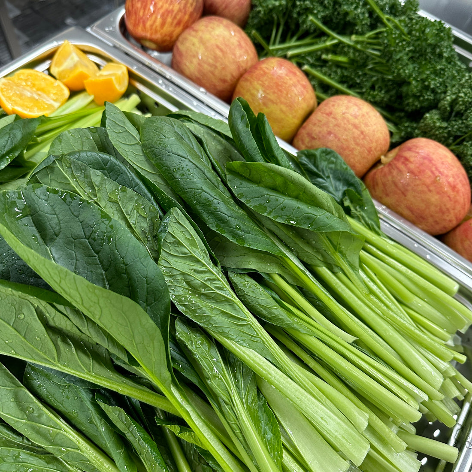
Compute the depth of the dark green leaf located at (x=202, y=285) in camera coordinates. 40.0 centimeters
Tell me the distance from the camera to the spot at pixel (x=74, y=356). 38.8 centimeters
Please tell me the depth of the red apple located at (x=346, y=131) as seen from the camera. 56.1 centimeters
